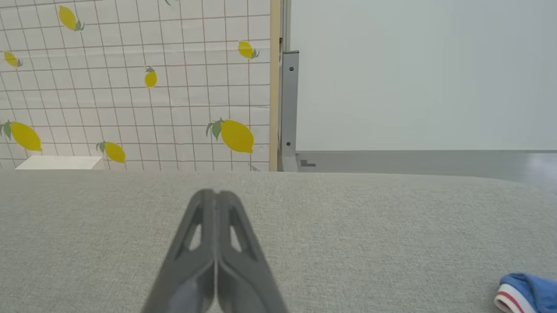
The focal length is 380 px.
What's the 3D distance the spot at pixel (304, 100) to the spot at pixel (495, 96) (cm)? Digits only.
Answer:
48.5
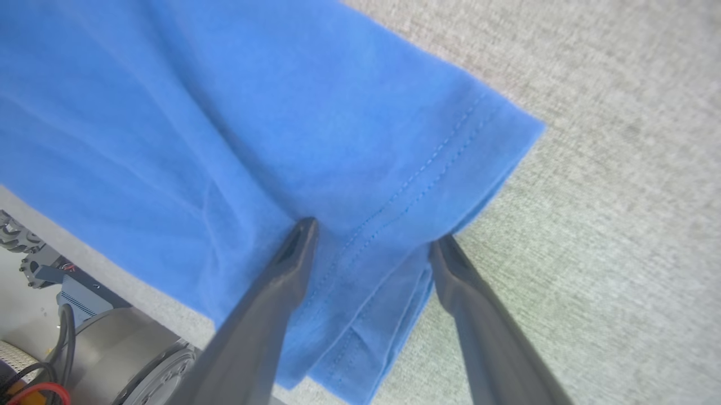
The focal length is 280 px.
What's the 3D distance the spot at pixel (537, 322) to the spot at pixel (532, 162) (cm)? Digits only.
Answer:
5.6
